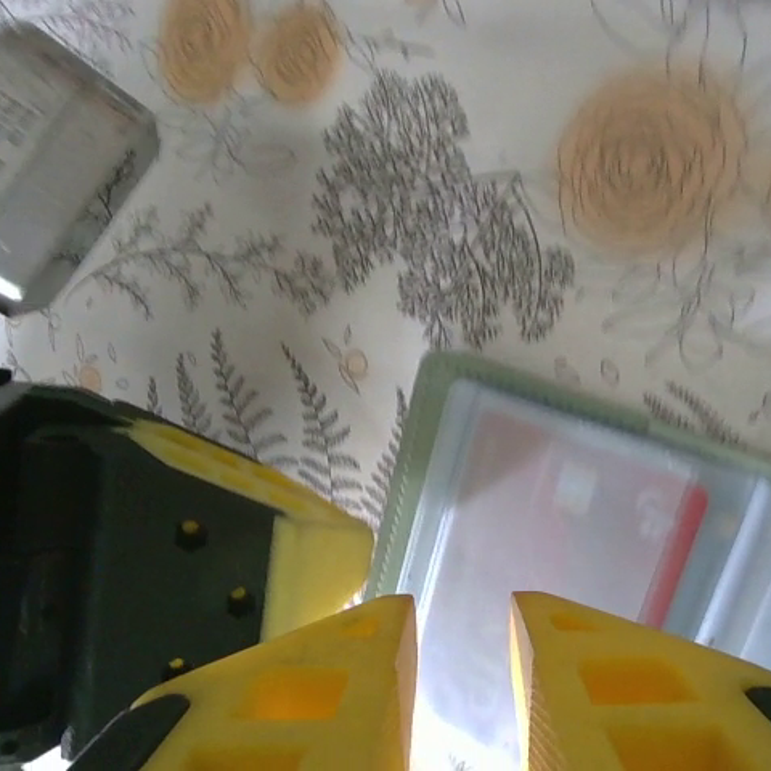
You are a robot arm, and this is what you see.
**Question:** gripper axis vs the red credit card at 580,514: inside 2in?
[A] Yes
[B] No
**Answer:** [A]

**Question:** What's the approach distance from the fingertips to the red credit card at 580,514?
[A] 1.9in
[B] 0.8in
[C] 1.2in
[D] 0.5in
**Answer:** [A]

